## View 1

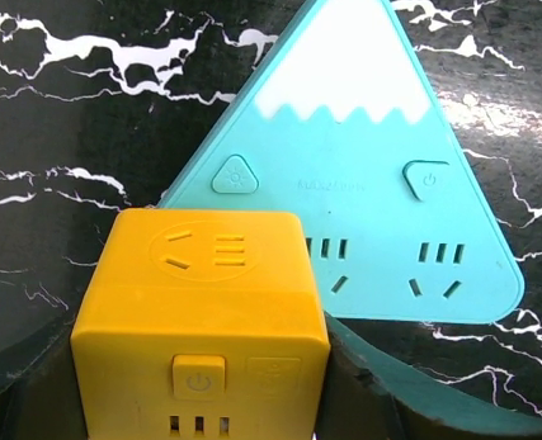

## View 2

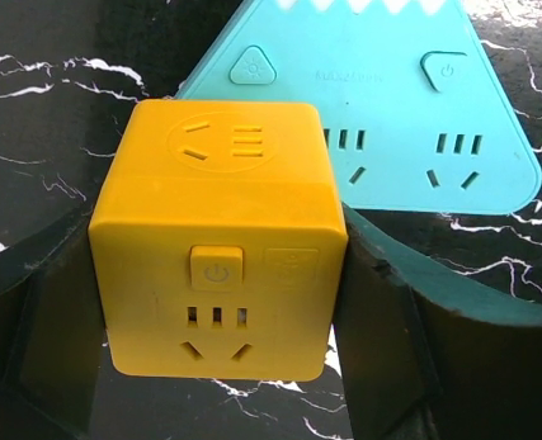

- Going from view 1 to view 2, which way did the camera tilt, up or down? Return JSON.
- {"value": "down"}
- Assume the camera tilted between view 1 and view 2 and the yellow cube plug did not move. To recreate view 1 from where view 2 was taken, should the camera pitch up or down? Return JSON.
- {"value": "up"}
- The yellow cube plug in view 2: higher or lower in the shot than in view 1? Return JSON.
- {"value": "higher"}
